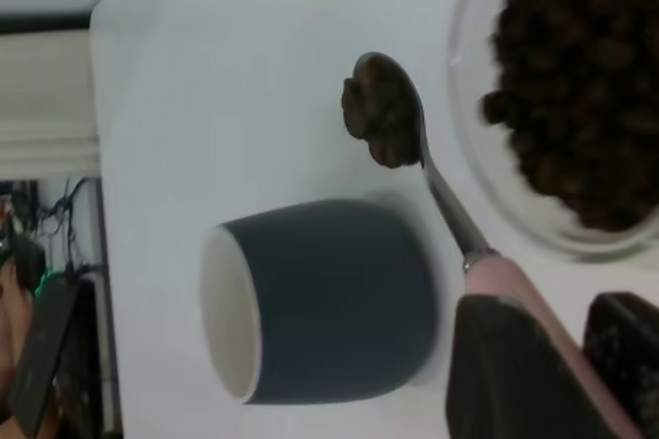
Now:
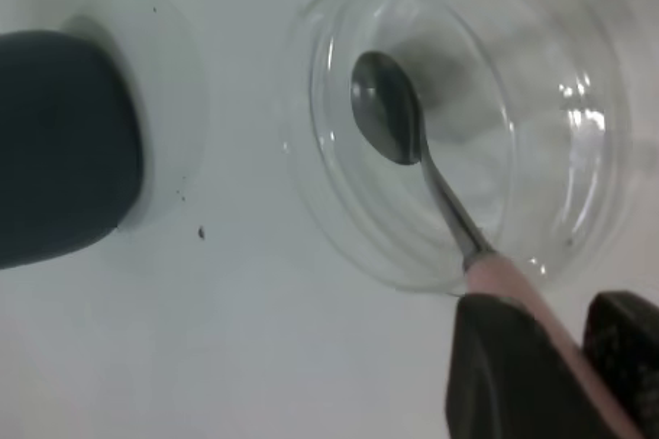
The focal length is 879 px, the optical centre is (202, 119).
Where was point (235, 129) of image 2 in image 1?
hidden
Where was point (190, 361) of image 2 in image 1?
out of view
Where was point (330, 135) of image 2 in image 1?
hidden
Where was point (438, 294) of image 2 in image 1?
out of view
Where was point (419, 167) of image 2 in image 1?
out of view
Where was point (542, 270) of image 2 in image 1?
out of view
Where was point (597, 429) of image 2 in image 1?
on the gripper
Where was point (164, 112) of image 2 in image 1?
hidden
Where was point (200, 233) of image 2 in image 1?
hidden
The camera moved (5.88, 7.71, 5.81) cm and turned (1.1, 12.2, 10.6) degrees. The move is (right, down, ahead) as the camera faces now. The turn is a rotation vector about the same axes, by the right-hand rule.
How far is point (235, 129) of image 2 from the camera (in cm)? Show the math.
In image 1: hidden, so can't triangulate
Depth ≈ 29.4 cm
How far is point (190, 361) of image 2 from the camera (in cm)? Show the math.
In image 1: out of view, so can't triangulate
Depth ≈ 35.5 cm
